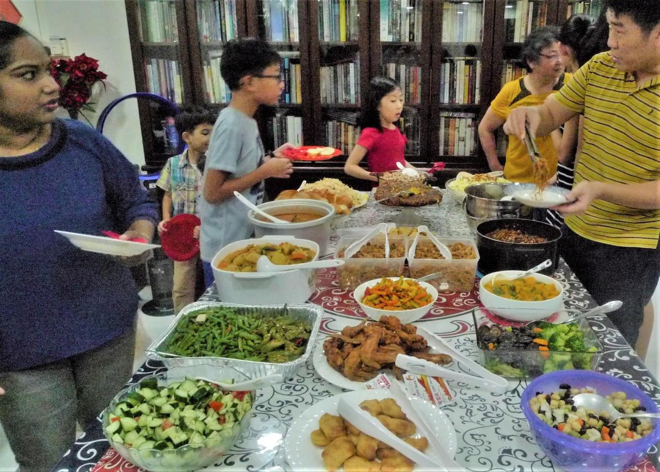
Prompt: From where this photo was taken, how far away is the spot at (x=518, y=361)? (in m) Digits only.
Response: 1.25

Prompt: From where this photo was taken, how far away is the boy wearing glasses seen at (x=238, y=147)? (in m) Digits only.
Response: 2.00

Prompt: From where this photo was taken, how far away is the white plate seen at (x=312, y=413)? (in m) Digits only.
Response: 1.13

